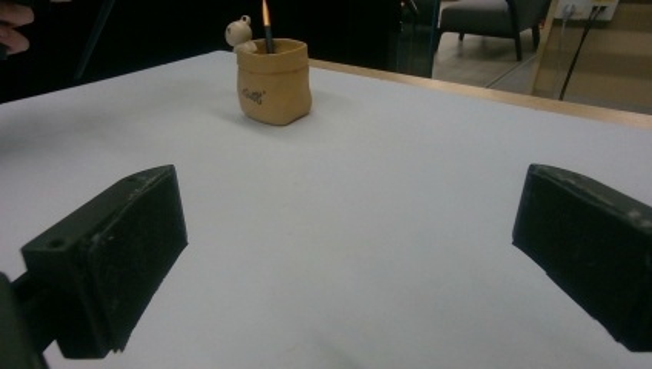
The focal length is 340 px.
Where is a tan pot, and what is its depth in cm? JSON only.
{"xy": [274, 96], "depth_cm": 35.0}
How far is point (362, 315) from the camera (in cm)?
17.1
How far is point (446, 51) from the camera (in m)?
3.47
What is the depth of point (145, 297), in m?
0.07
